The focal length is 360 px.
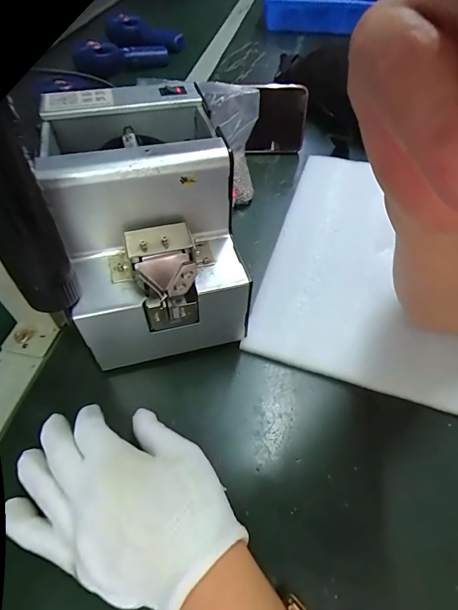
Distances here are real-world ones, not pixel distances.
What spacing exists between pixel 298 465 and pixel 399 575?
0.084 m

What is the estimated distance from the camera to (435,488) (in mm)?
246

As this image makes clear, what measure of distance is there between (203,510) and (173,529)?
0.059 feet

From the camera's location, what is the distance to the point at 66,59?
69.1 centimetres

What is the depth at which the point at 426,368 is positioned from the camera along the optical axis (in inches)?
11.48

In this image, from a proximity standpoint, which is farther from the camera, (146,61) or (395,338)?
(146,61)

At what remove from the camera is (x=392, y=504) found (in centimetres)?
24.2

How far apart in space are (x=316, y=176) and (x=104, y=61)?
51.4cm

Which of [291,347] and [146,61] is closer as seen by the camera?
[291,347]

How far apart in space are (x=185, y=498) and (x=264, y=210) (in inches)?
12.99

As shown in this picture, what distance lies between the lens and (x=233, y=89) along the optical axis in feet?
1.208

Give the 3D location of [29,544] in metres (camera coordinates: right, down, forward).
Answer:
(-0.120, 0.144, 0.214)

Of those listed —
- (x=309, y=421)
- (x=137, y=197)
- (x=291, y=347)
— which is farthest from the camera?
(x=291, y=347)

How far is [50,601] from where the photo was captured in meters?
0.205

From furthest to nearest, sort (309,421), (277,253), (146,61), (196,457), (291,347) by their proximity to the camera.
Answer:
(146,61) > (277,253) > (291,347) > (309,421) > (196,457)

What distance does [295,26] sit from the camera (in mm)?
770

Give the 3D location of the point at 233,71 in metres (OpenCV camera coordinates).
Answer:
(0.008, -0.441, 0.672)

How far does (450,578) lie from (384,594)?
0.044 meters

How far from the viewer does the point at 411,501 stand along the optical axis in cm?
24.2

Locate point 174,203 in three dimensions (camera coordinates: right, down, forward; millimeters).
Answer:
(-40, -74, 258)

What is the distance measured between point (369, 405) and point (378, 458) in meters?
0.040

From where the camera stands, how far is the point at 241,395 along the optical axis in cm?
28.9

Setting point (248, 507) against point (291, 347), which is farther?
point (291, 347)
